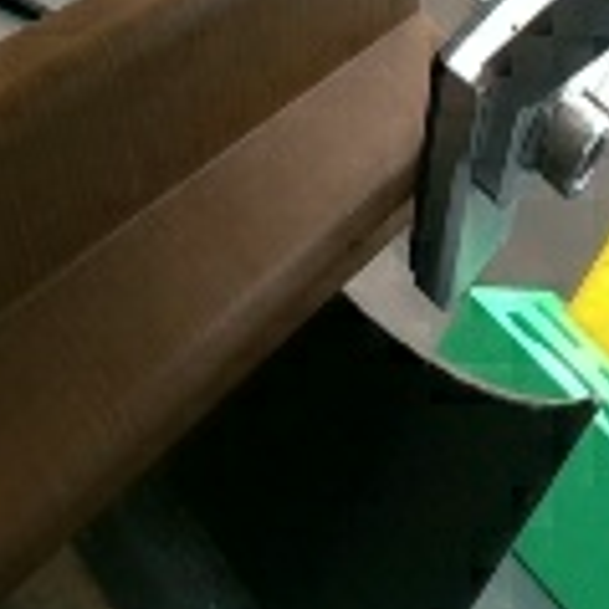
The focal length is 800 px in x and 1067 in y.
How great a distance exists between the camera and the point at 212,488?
0.560 ft

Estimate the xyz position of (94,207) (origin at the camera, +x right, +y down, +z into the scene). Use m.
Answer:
(-0.030, -0.010, 0.112)

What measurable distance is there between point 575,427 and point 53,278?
0.088 meters

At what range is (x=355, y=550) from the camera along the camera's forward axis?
15.5cm

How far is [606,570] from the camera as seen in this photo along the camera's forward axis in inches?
11.47

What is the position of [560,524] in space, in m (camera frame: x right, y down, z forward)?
(0.095, 0.061, 0.298)

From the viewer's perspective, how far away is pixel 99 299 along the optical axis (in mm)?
109

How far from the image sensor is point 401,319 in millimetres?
438

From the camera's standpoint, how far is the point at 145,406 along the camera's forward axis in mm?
104

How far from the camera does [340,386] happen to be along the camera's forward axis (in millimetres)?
157

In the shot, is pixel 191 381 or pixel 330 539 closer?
pixel 191 381

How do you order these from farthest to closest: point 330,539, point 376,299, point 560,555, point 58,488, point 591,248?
point 591,248, point 376,299, point 560,555, point 330,539, point 58,488

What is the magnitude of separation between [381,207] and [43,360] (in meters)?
0.054

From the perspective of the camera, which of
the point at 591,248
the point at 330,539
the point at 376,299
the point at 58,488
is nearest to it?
the point at 58,488

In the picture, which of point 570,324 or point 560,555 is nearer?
point 560,555

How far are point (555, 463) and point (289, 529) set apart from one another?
53 mm

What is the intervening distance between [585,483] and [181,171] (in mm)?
222

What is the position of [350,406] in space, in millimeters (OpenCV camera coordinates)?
(9, 15, 156)

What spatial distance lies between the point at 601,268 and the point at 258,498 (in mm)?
344

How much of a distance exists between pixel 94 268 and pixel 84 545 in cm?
5.0

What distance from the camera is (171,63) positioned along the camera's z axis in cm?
11.5

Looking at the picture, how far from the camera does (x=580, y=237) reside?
0.558m

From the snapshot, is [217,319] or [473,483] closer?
[217,319]
